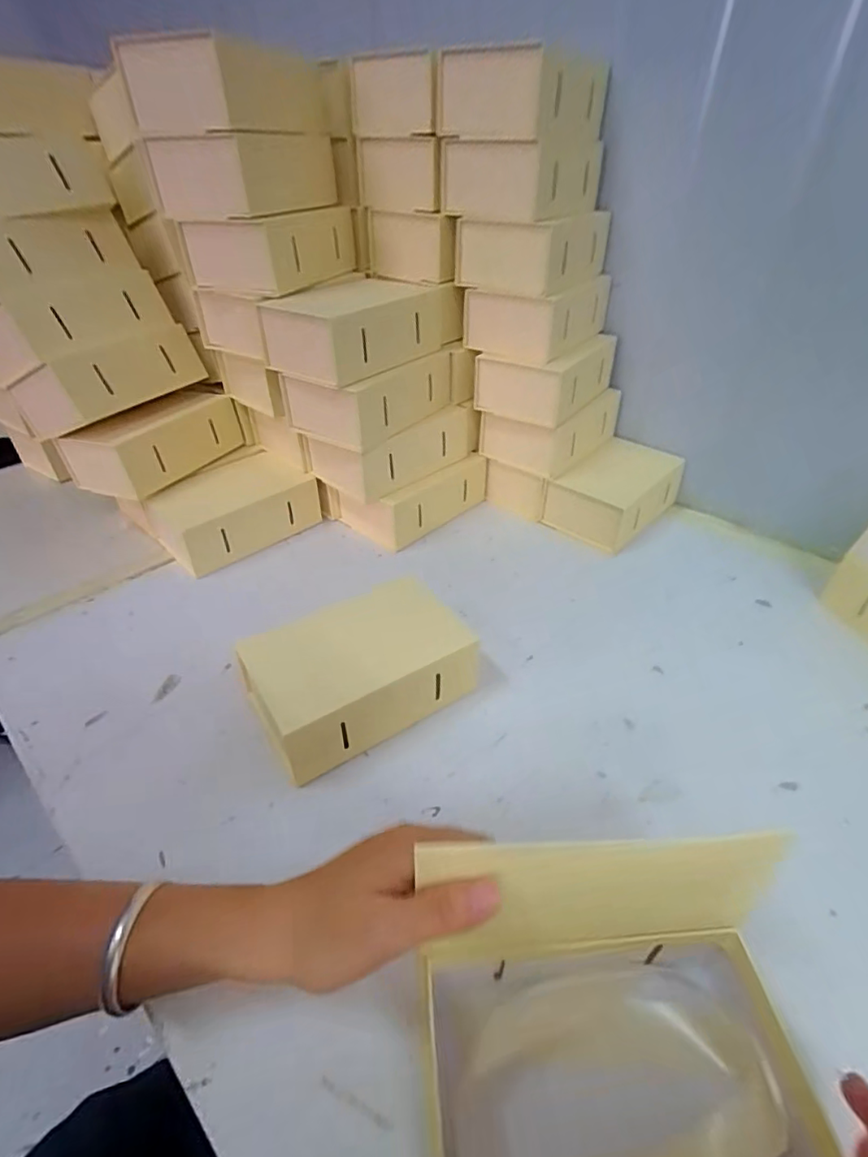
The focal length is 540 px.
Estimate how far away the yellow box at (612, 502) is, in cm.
65.0
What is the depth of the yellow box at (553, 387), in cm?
63.0
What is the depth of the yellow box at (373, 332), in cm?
55.5
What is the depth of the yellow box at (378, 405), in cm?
58.2
